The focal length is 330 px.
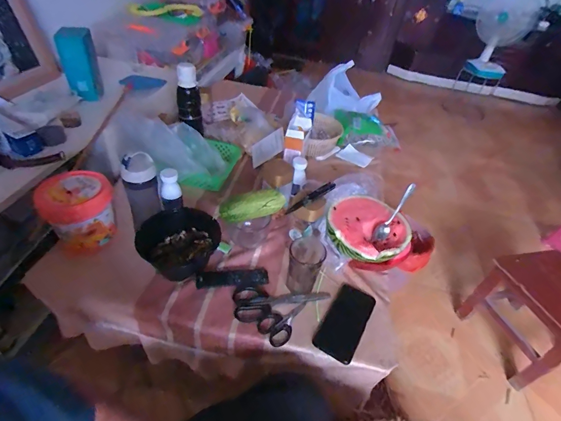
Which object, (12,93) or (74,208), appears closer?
(74,208)

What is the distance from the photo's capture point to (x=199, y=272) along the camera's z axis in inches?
27.54

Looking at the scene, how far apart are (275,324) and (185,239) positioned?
0.875ft

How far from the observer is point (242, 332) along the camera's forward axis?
2.034ft

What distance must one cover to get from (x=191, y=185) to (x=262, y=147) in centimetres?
26.1

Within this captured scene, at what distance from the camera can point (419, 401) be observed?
0.98m

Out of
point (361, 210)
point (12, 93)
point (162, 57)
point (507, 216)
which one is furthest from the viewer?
point (507, 216)

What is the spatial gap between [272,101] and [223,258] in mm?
850

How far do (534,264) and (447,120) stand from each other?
5.700 ft

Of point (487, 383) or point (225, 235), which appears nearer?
point (225, 235)

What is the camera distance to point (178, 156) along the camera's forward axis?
0.94 m

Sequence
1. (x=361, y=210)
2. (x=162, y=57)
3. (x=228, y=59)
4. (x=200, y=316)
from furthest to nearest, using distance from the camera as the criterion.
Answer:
(x=228, y=59) → (x=162, y=57) → (x=361, y=210) → (x=200, y=316)

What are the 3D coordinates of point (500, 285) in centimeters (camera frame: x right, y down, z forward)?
(76.0, 26.1, 114.0)

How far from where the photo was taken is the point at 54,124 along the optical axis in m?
0.86

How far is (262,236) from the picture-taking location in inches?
30.75

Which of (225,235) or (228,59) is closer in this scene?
(225,235)

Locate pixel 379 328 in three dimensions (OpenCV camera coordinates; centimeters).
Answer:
(19.6, 23.5, 65.4)

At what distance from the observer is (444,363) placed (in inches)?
41.92

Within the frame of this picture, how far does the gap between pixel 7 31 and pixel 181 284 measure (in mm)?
1010

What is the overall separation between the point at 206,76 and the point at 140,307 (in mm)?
1281

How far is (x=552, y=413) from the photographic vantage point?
3.152 feet

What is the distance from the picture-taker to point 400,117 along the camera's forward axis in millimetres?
2470

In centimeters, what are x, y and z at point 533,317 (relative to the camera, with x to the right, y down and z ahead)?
(92.4, 39.3, 120.4)
